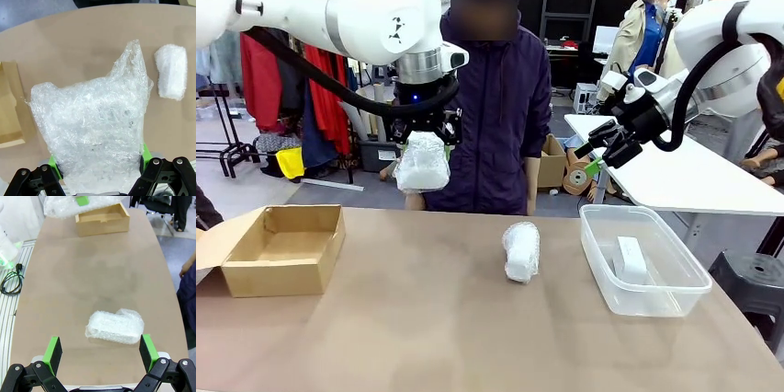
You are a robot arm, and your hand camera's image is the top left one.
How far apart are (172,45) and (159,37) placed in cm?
8.0

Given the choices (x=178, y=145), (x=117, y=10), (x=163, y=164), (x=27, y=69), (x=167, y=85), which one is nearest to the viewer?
(x=163, y=164)

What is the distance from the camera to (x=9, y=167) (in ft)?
1.594

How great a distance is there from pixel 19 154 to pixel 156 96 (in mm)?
530

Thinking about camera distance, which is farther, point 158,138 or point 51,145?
point 158,138

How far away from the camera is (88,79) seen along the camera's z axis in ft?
1.441

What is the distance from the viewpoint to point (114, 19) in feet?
1.356

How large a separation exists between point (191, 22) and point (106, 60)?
0.347m

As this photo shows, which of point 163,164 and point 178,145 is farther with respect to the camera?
point 178,145

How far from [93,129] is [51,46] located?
0.398m

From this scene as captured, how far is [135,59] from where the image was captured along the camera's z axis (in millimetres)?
102

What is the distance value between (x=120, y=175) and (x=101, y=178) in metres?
0.018

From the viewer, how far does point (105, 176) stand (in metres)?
0.120

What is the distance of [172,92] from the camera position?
365 millimetres

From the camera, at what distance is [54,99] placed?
10.1 centimetres

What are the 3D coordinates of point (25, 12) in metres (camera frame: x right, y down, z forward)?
(-0.760, -0.897, 1.240)

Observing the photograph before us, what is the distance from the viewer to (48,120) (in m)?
0.102

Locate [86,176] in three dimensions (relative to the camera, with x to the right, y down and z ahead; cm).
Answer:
(-1.0, 7.0, 11.8)

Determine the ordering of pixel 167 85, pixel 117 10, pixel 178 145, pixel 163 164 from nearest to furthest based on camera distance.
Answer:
pixel 163 164, pixel 167 85, pixel 117 10, pixel 178 145

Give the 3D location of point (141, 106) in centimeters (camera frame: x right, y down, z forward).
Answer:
(3.0, 0.6, 10.0)

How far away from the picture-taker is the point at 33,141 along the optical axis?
0.468 metres

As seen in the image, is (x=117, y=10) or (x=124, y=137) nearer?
(x=124, y=137)

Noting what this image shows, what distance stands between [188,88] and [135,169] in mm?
432
